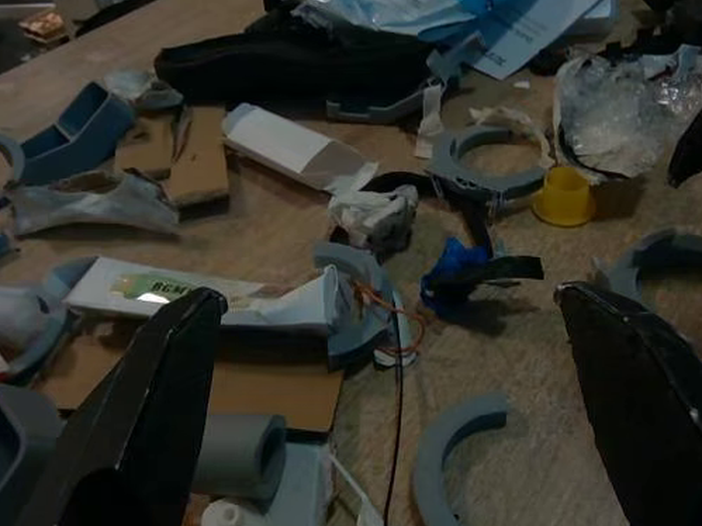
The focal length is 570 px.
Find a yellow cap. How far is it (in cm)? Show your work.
Location: (562, 204)
Opposite edges: (563, 166), (563, 225)
Size in pixels = 225 - 166 = 59 px
Physical size ~ 3.0 cm
Depth = focal length * physical size / size in pixels = 570 * 3.0 / 59 = 29.0 cm
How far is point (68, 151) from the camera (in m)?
0.380
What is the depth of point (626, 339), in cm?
8.3
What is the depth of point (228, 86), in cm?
41.2
